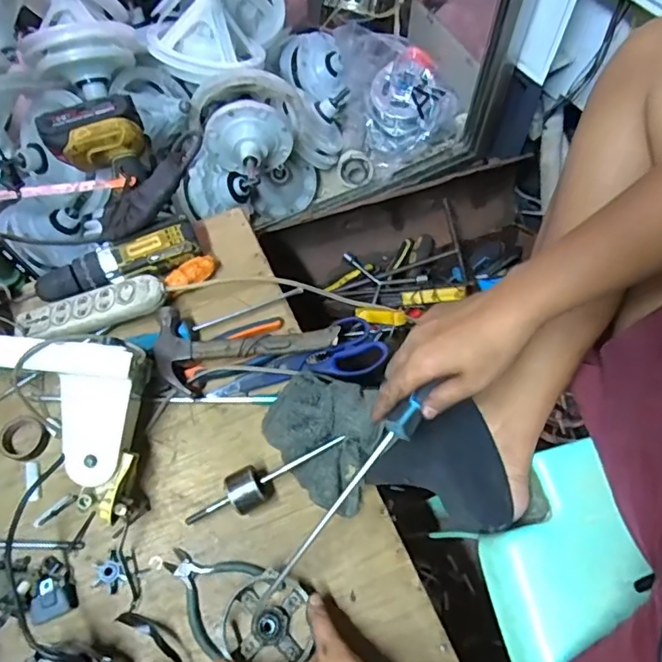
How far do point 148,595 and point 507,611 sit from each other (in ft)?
1.095

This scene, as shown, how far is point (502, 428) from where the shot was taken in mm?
495

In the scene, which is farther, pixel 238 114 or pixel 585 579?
pixel 238 114

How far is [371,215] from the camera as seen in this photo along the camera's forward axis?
909mm

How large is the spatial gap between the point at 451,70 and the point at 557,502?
28.20 inches

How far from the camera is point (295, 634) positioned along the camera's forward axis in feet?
1.668

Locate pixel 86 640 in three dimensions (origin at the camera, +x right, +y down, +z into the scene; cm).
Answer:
(-22.8, 29.0, 50.9)

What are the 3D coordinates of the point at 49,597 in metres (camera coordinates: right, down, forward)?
(-0.268, 0.254, 0.518)

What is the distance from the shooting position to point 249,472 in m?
0.542

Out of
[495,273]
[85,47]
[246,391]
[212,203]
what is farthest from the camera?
[495,273]

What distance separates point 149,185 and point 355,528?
439mm

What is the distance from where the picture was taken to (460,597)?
81.5 centimetres

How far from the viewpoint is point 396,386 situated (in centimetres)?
43.5

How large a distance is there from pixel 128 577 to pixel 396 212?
2.213 feet

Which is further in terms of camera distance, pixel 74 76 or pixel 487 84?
pixel 487 84

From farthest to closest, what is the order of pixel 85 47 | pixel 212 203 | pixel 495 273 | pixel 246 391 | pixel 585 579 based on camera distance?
1. pixel 495 273
2. pixel 212 203
3. pixel 85 47
4. pixel 246 391
5. pixel 585 579

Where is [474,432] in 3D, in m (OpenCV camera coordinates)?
(0.132, 0.093, 0.501)

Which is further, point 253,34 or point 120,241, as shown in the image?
point 253,34

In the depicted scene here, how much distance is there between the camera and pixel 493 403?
0.495 metres

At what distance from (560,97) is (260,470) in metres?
0.732

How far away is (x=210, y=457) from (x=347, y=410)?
0.168 m

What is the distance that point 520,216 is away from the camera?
3.151 feet

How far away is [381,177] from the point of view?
0.911 metres
